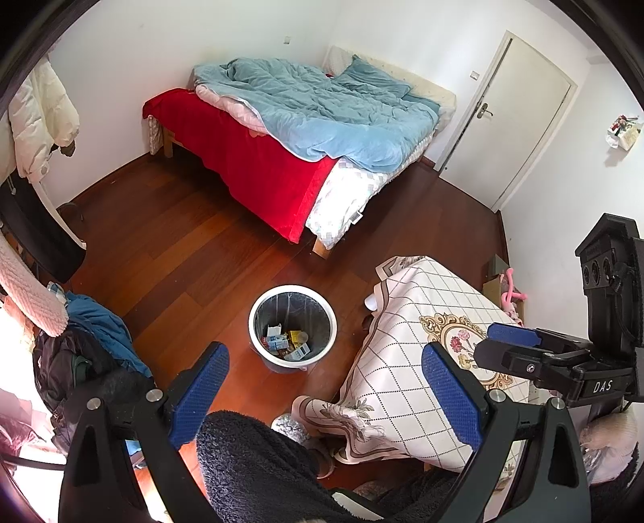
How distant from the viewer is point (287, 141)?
837 mm

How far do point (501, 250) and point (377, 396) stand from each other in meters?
2.197

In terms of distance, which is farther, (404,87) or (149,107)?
(404,87)

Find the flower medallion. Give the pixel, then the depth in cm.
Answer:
(460, 340), 59.4 cm

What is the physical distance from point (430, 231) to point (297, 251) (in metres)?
1.032

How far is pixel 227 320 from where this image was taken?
909 millimetres

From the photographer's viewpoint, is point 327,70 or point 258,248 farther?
point 327,70

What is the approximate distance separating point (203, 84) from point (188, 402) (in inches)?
65.03

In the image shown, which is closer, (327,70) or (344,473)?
(344,473)

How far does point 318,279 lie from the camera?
1147mm

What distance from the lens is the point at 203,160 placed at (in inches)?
44.12

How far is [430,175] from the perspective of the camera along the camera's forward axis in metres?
2.351

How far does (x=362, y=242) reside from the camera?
1.381 m

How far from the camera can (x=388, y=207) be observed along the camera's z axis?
1.672 metres

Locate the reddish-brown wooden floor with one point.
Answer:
(180,250)

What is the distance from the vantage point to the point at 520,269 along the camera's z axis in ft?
4.757

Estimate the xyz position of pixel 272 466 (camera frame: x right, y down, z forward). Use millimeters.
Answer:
(-83, 315, 306)

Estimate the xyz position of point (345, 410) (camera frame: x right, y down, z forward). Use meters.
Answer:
(0.047, 0.283, 0.453)

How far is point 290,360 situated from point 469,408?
28.78 inches
